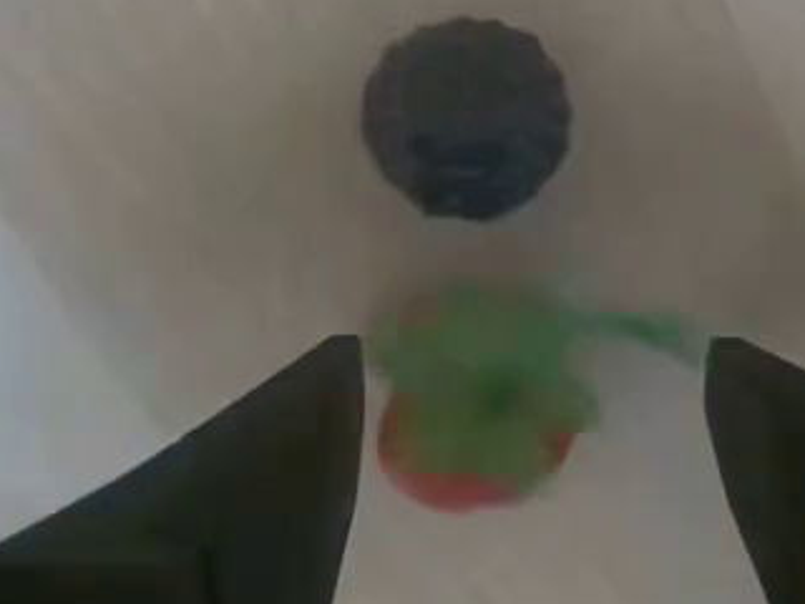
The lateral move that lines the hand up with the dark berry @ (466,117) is 0.5 in left.
